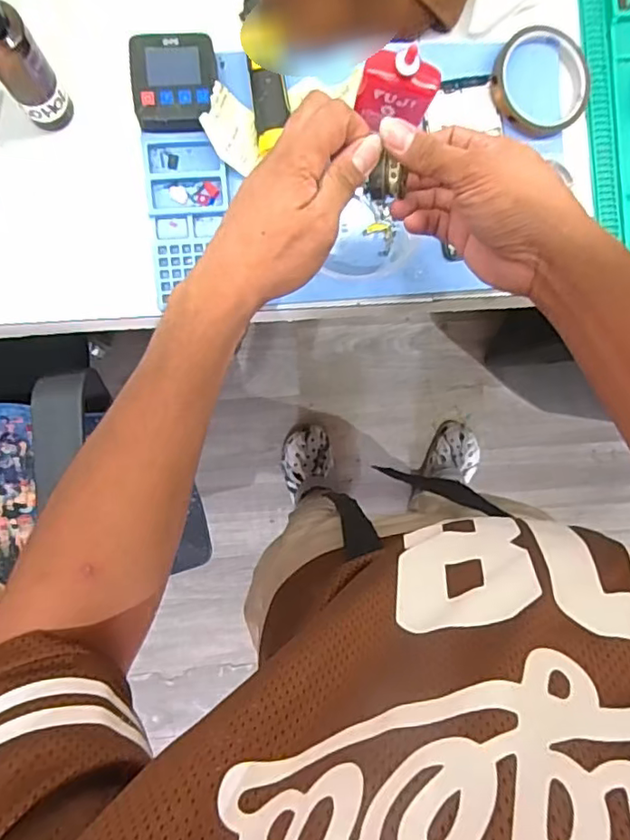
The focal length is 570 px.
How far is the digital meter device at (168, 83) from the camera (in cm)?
47.2
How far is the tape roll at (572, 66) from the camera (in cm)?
50.5
